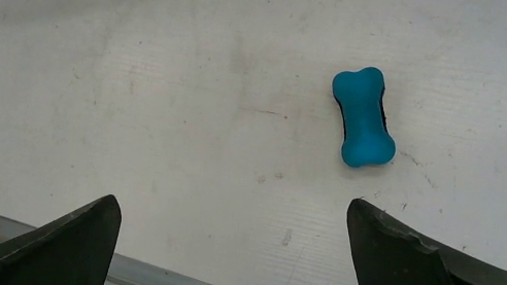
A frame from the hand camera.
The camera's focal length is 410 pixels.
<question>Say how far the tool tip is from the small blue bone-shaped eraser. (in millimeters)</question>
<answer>181</answer>
